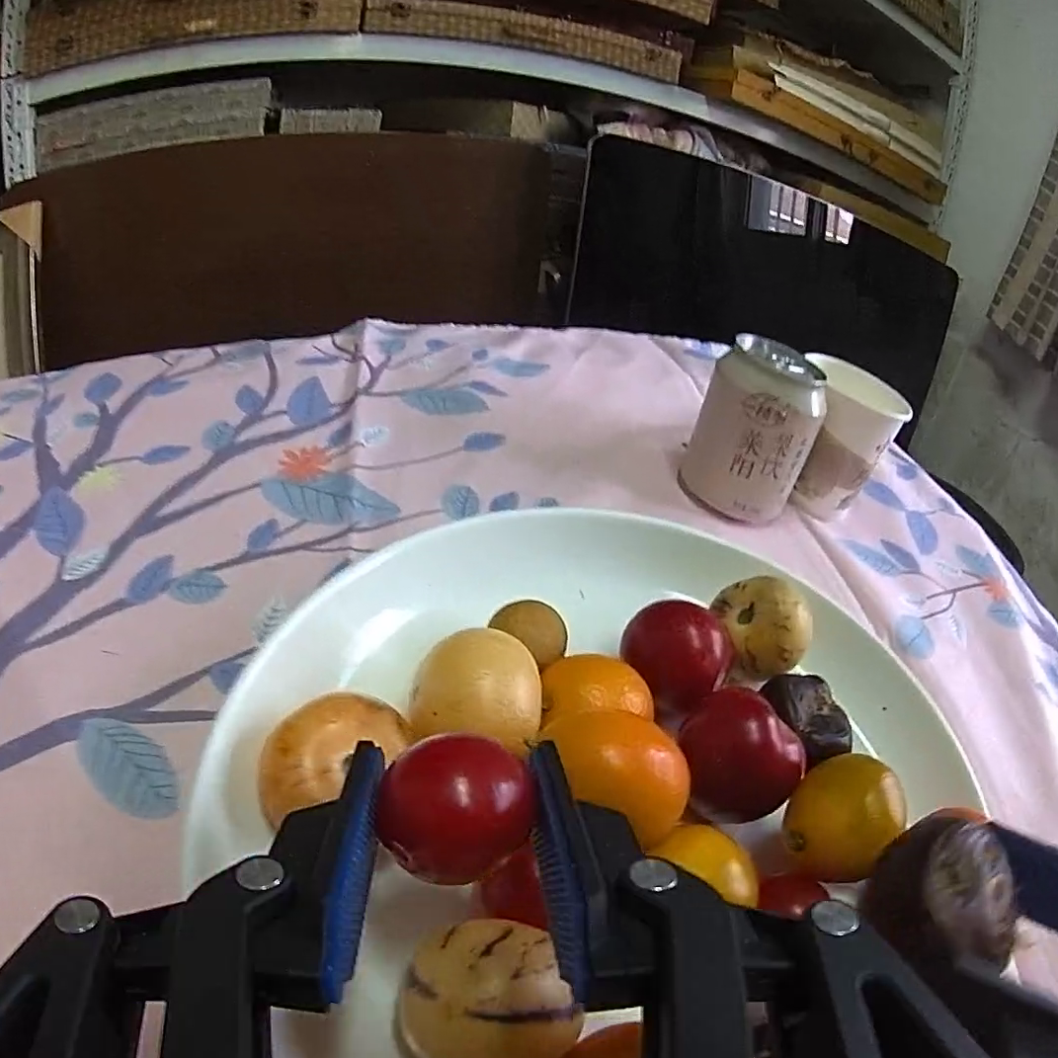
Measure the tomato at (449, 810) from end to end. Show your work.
Real size: about 2.8 cm
Opposite edges: (396, 858), (513, 754)
Apparent size = sqrt((513 - 396)^2 + (858 - 754)^2) = 157 px
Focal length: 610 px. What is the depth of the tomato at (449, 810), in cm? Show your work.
Depth = focal length * real size / apparent size = 610 * 2.8 / 157 = 10.9 cm
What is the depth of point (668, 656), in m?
0.182
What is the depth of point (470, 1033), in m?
0.099
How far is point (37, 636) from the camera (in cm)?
19.8
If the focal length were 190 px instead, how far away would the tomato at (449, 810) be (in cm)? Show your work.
Depth = focal length * real size / apparent size = 190 * 2.8 / 157 = 3.4 cm
